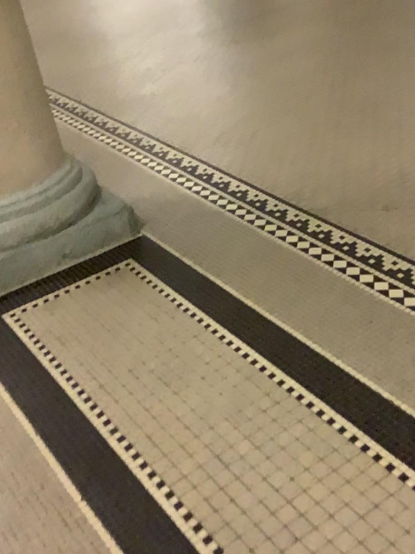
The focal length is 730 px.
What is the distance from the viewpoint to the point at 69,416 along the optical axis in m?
1.93

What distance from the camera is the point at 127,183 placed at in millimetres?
3177

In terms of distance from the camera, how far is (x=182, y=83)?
13.9 ft

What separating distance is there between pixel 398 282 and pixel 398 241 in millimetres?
254

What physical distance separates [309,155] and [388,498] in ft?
6.15

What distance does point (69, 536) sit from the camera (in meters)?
1.60

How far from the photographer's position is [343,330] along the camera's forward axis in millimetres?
2061

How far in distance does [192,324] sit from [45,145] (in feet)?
2.90

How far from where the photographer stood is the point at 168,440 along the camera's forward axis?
179 cm

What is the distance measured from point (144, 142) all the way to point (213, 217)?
0.95 m

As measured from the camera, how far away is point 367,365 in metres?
1.92

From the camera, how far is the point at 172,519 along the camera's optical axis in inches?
62.3

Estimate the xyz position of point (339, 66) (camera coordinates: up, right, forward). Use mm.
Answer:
(1187, 749, 4071)

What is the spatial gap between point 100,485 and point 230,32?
13.0ft

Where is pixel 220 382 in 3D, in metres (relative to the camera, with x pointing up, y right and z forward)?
(-0.28, 0.03, 1.95)

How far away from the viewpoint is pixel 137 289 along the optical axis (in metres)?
2.42

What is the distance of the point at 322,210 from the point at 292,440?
3.87ft

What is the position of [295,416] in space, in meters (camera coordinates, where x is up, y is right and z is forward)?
(-0.35, 0.22, 1.80)
